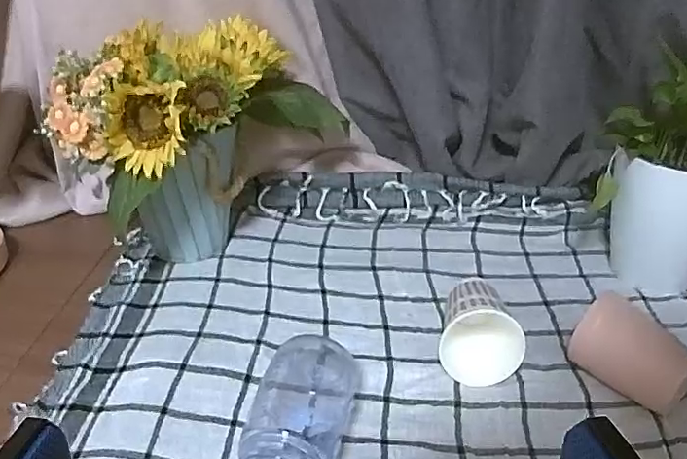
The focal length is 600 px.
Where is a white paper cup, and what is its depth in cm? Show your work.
Location: (481, 336)
Endpoints: (439, 360), (509, 313)
Size in pixels = √((509 - 439)² + (360 - 313)²) = 84 px
Real size ≈ 7.0 cm
Distance from the camera = focal length × real size / size in pixels = 600 × 7.0 / 84 = 50.0 cm
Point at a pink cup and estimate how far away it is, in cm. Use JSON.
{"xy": [616, 340], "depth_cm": 44.3}
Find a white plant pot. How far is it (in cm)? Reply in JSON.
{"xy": [665, 212], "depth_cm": 53.6}
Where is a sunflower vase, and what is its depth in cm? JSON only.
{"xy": [184, 217], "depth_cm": 65.8}
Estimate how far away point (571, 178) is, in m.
0.736
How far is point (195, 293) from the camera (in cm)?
62.7
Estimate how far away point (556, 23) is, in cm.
59.1
